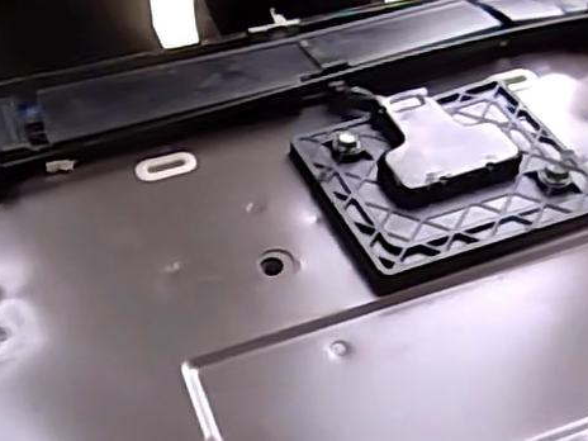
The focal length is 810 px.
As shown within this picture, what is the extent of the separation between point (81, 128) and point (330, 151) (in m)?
0.127

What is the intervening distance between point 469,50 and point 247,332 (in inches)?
8.41

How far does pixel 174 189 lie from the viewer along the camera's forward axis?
424 mm

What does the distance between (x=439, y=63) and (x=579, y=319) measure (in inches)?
15.94

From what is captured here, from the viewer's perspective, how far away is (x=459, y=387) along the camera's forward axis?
2.731ft

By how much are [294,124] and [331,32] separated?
2.48 inches

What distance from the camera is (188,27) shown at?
0.778m

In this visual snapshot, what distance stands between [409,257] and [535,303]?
49.7 centimetres

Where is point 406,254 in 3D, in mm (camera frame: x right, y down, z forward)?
(51, 15, 367)

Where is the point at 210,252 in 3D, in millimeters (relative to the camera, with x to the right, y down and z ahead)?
(-44, 17, 433)

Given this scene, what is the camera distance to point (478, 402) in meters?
0.820

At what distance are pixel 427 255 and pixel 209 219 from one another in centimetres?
12.3

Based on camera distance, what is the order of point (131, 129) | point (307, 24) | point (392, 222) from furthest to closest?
point (307, 24) > point (131, 129) > point (392, 222)

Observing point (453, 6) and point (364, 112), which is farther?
point (453, 6)

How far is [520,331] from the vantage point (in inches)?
32.35

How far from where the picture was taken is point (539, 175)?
1.300 feet

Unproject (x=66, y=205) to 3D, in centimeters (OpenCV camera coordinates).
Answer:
(-11.7, -0.7, 41.8)

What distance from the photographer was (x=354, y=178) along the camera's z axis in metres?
0.403

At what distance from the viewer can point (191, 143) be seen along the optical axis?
0.431 metres

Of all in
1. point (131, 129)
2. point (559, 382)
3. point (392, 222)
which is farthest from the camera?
point (559, 382)

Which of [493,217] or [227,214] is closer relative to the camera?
[493,217]

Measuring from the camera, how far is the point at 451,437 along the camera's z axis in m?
0.815

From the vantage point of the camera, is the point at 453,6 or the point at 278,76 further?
the point at 453,6
